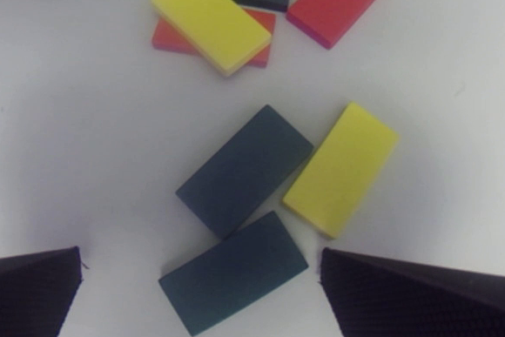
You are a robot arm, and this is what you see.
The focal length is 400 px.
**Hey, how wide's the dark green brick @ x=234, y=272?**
Somewhere near 2.1 cm.

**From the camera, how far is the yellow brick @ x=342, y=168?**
The yellow brick @ x=342, y=168 sits about 12.2 cm away.

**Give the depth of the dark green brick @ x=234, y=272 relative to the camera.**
About 11.7 cm.

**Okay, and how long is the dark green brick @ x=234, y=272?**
That's around 4.2 cm.

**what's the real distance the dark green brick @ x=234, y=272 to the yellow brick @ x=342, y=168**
roughly 4.7 cm

